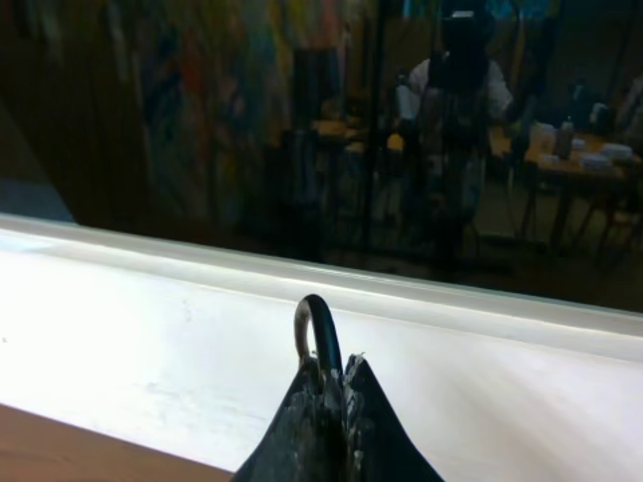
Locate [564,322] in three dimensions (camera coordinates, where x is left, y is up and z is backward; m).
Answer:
(-0.252, -0.084, -0.445)

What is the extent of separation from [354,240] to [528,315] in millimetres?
215

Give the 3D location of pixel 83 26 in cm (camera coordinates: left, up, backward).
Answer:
(29.0, 26.2, -52.6)

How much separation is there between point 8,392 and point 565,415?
35.12 inches

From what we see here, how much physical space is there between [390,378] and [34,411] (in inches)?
26.36

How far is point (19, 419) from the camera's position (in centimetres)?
78.6

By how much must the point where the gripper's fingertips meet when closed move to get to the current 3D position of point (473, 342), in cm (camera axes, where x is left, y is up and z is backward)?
(-16.7, -7.7, -38.2)

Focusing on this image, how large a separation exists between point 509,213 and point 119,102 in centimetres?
49.8

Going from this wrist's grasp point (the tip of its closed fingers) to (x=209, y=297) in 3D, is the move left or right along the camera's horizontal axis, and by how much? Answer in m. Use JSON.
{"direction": "left", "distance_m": 0.144}

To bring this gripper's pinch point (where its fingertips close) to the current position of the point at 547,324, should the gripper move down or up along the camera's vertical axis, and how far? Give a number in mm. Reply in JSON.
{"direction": "down", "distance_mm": 53}

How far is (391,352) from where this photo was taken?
1.682 feet

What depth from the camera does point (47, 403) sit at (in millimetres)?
760

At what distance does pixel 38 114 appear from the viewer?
59.4 centimetres

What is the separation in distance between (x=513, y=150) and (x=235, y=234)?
35.9cm

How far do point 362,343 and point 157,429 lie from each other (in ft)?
1.327

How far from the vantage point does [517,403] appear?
49.2 cm

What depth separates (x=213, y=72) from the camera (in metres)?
0.509

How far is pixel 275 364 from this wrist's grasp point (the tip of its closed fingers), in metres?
0.497

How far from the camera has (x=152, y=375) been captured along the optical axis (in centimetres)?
65.0

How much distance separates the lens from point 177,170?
0.575 meters

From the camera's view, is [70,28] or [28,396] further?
[28,396]

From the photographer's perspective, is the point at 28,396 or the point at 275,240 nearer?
the point at 275,240

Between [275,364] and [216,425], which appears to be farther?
[216,425]

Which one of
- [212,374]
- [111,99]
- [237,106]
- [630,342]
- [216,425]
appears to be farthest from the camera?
[216,425]

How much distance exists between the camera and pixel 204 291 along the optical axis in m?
0.555

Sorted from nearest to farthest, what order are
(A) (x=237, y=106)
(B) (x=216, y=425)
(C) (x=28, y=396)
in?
1. (A) (x=237, y=106)
2. (B) (x=216, y=425)
3. (C) (x=28, y=396)

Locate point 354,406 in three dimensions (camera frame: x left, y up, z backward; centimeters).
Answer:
(-0.6, -2.9, -7.5)
